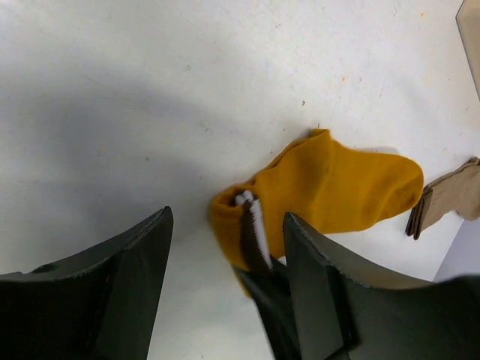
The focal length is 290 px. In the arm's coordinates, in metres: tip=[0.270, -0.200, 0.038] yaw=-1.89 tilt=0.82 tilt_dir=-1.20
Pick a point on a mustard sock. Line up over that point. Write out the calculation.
Mustard sock: pixel (342, 189)
Where the gripper would land: (196, 196)
Gap right in the picture ≈ 0.138 m
Gap up in the picture ≈ -0.030 m, after correcting for the viewing angle (in raw pixels, the point is above the landing spot)
Picture right, in the arm's axes = (cos(yaw), sin(yaw)) = (cos(-1.89), sin(-1.89)) = (-0.314, -0.949)
Picture up, in the arm's axes = (-sin(yaw), cos(yaw)) = (0.949, -0.314)
Move = gap right · picture right + gap up · picture up = 0.138 · (-0.314, -0.949) + (-0.030) · (0.949, -0.314) = (-0.072, -0.122) m
Goal = tip + move = (0.270, -0.200) + (-0.072, -0.122) = (0.198, -0.322) m
Length of the move = √((-0.072)² + (-0.122)²) = 0.142 m
Lined up before the move (within 0.02 m)? 0.142 ≥ 0.02, so no
